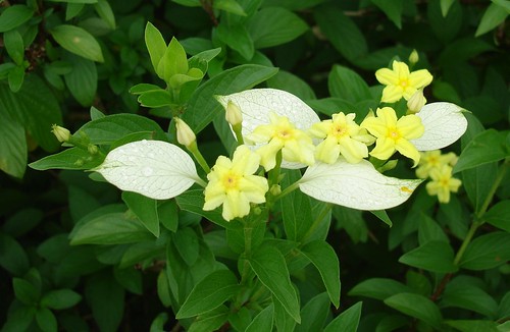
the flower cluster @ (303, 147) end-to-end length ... 12.4 cm
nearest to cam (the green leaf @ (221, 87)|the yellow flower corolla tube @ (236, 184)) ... the yellow flower corolla tube
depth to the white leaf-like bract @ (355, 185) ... 32.4 cm
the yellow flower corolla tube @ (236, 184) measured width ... 2.2 cm
